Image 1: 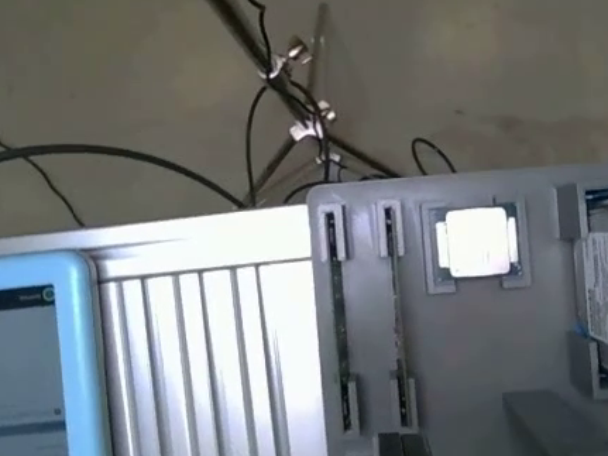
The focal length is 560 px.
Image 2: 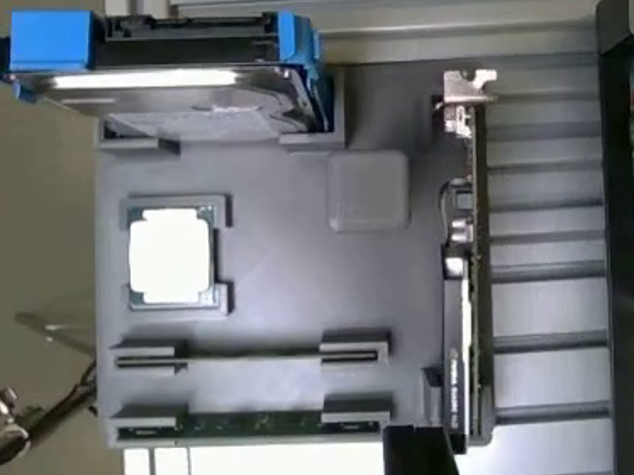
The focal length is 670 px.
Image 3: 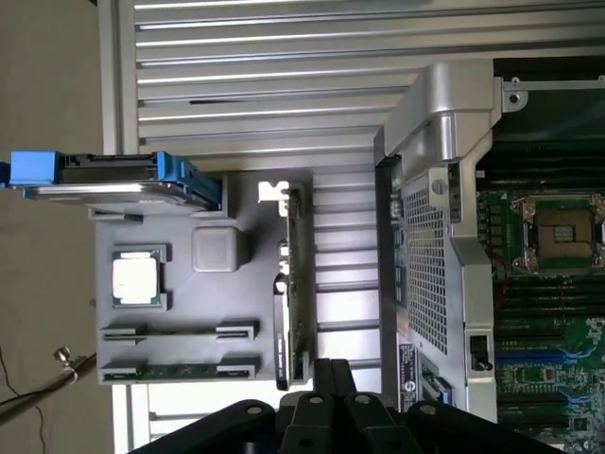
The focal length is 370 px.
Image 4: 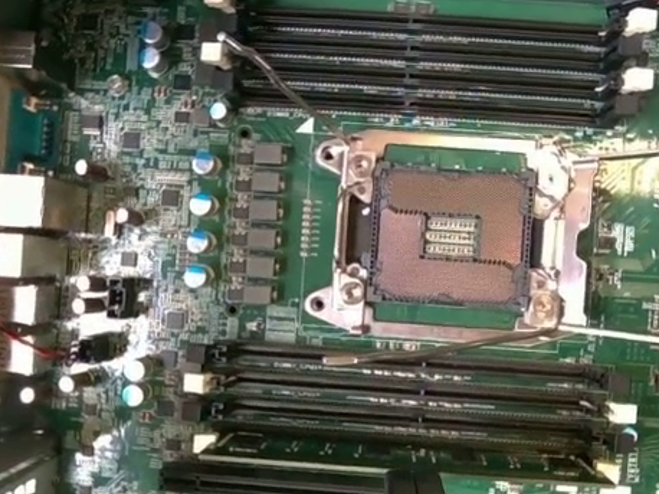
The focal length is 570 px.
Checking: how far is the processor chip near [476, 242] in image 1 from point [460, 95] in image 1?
around 36.8in
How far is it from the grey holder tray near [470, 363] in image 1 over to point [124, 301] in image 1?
around 9.2in
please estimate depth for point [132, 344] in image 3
around 13.6in
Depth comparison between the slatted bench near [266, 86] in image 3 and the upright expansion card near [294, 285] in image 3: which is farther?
the slatted bench
